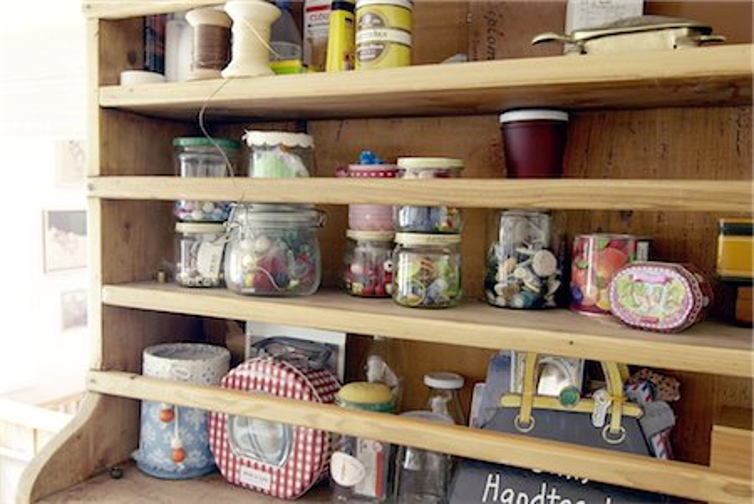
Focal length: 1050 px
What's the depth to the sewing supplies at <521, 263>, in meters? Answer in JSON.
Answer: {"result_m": 1.160}
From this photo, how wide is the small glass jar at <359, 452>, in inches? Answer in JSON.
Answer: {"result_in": 2.6}
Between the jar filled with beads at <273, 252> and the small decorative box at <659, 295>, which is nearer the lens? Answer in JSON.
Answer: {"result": "small decorative box"}
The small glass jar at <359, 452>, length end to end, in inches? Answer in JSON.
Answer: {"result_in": 5.4}
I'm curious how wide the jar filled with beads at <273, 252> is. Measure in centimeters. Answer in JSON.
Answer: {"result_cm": 10.8}
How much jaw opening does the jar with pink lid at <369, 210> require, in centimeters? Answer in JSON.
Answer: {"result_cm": 6.4}
